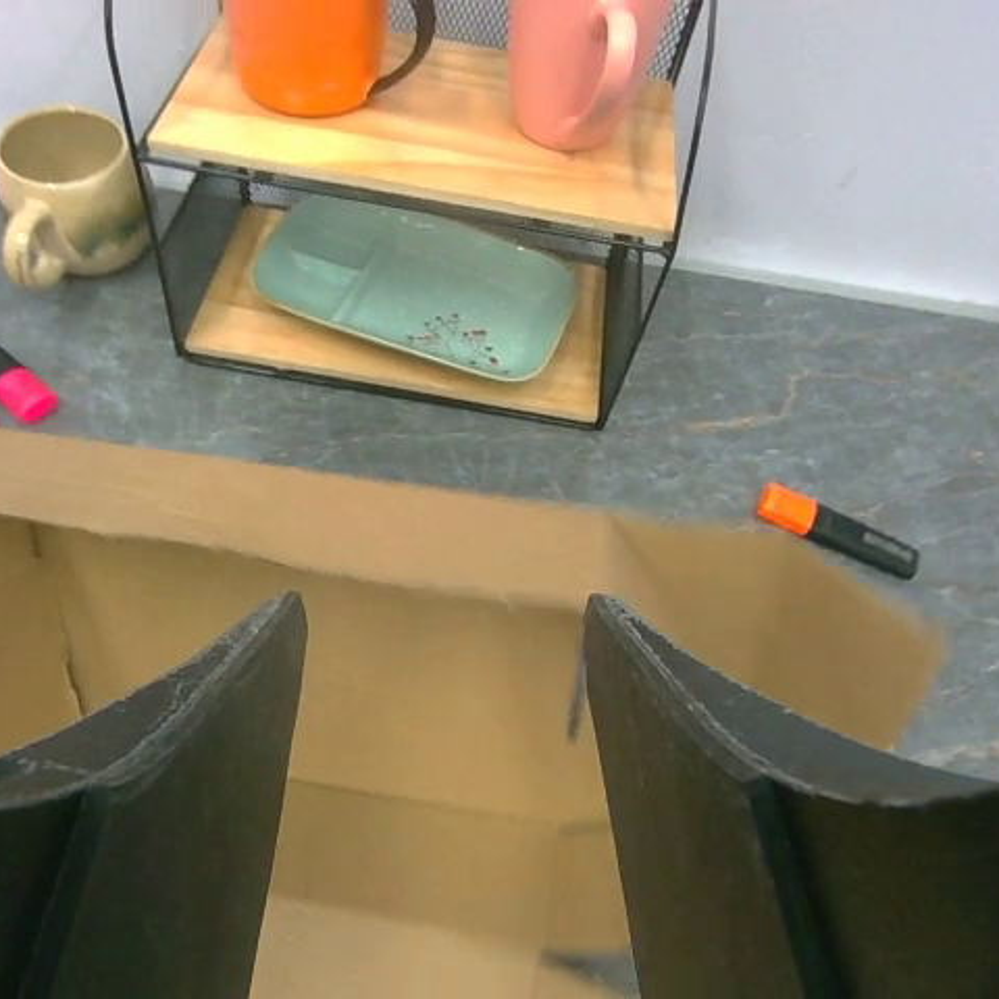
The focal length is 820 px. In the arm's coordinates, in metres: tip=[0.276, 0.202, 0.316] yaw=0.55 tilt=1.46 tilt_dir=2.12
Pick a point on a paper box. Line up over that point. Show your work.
Paper box: pixel (446, 854)
Where the gripper would land: (406, 884)
Error right in the picture ≈ 0.019 m
Error up in the picture ≈ 0.013 m
Picture right, in the arm's axes = (cos(yaw), sin(yaw)) = (cos(0.55), sin(0.55)) = (0.853, 0.523)
Picture up, in the arm's axes = (-sin(yaw), cos(yaw)) = (-0.523, 0.853)
Move = error right × picture right + error up × picture up = 0.019 × (0.853, 0.523) + 0.013 × (-0.523, 0.853) = (0.009, 0.021) m
Goal = tip + move = (0.276, 0.202) + (0.009, 0.021) = (0.285, 0.223) m
Length of the move = √(0.009² + 0.021²) = 0.023 m
Already lined up (within 0.02 m)? 0.023 ≥ 0.02, so no
